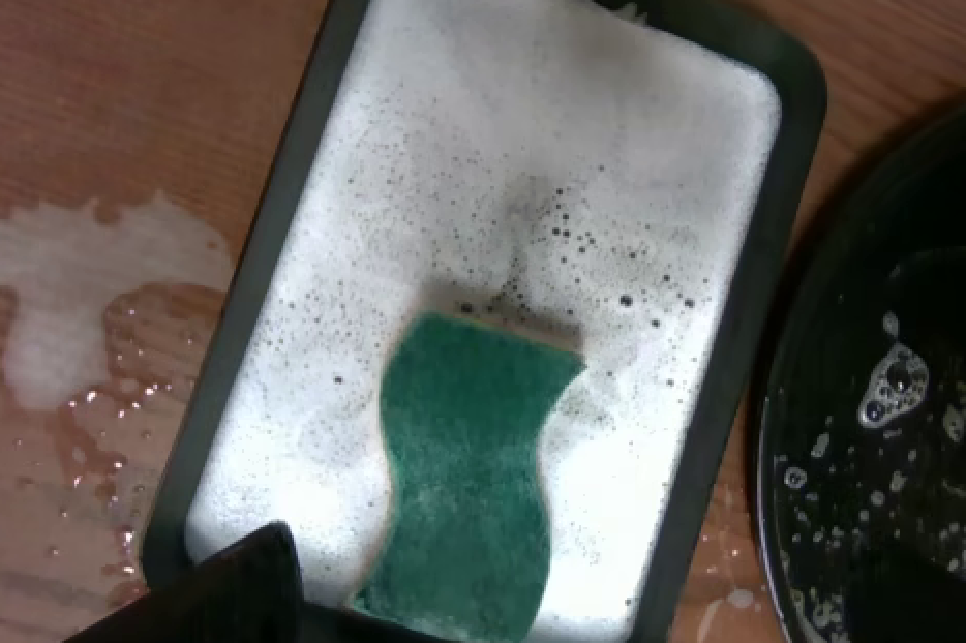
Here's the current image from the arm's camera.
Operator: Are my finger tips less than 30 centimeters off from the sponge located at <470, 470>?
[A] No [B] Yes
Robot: [B]
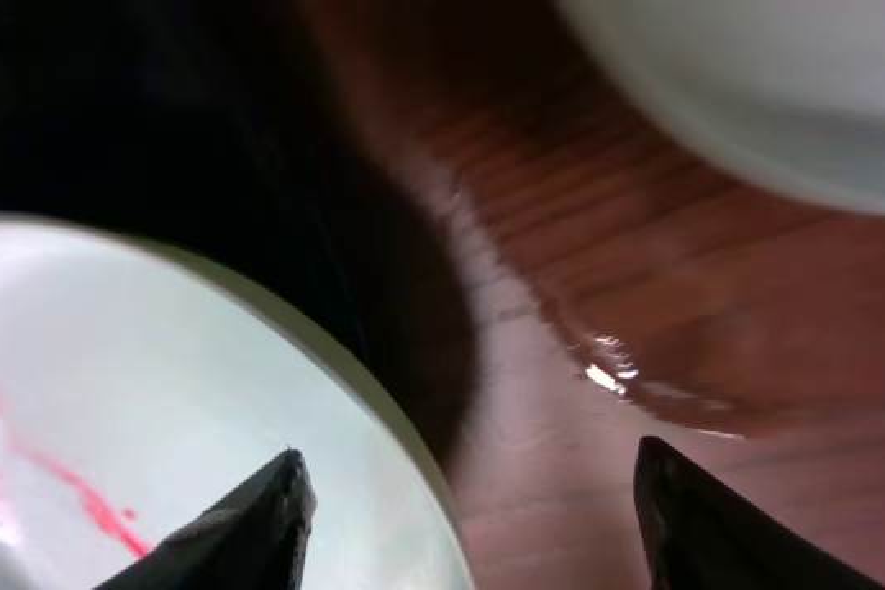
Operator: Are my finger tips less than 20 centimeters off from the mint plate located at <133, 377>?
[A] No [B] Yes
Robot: [B]
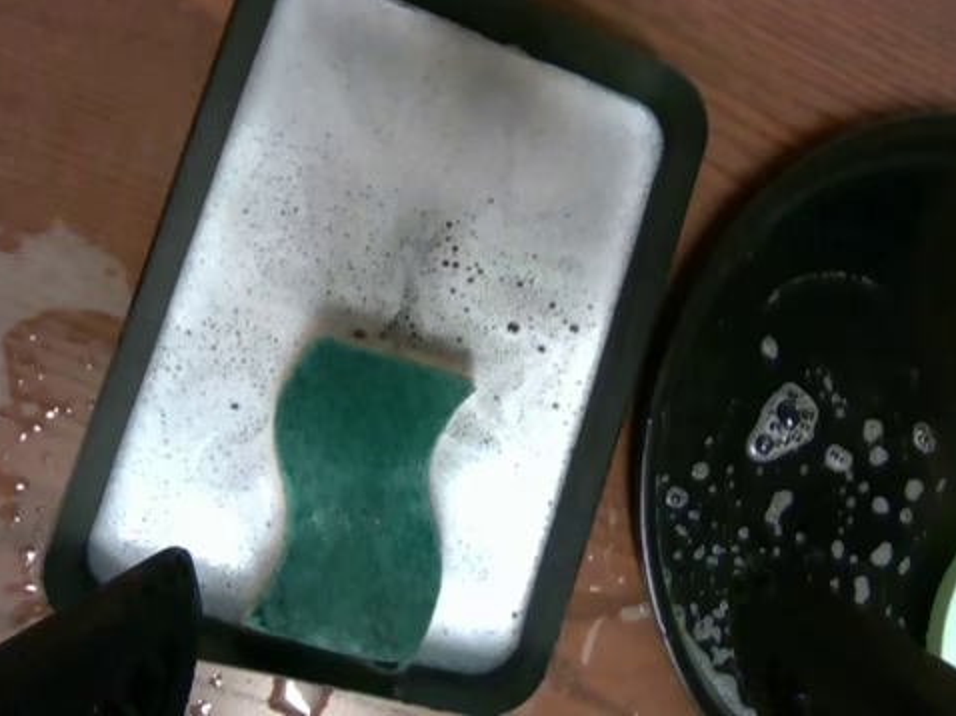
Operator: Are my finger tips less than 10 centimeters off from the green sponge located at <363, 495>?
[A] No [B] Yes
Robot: [A]
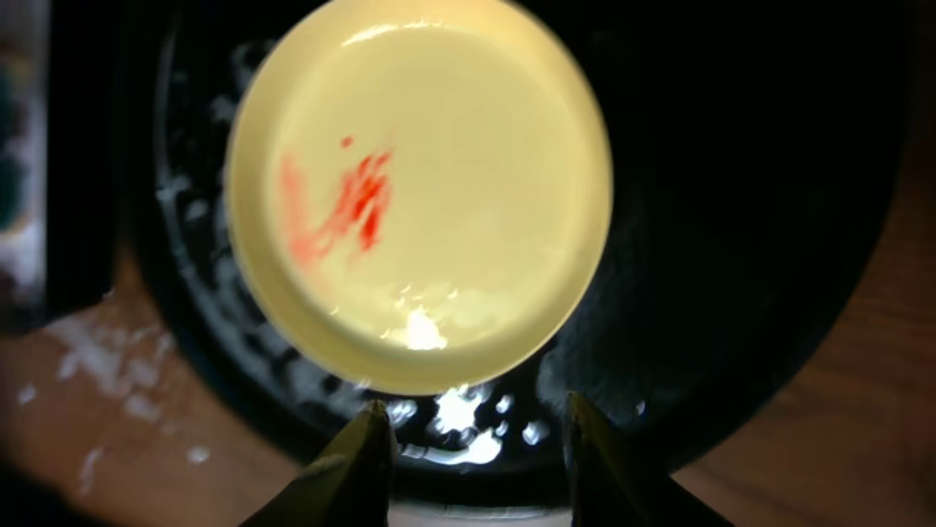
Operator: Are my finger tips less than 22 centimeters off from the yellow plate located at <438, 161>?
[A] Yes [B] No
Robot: [A]
